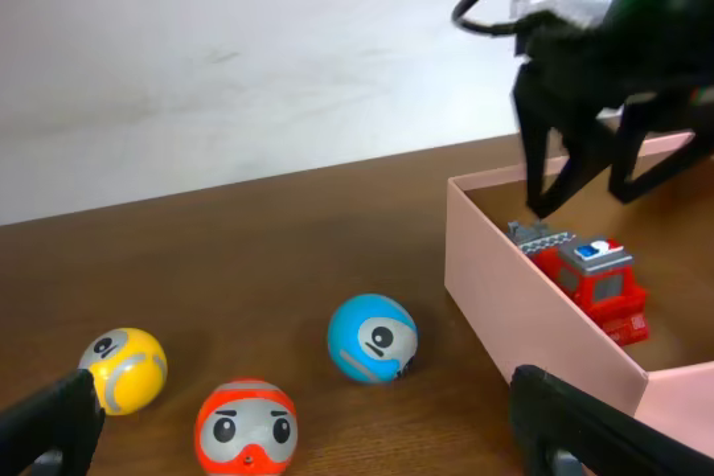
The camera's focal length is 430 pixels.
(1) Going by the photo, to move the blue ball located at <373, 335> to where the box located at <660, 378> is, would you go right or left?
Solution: right
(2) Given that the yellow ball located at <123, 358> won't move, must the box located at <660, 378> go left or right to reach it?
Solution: left
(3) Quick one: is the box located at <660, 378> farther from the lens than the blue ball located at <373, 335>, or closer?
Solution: closer
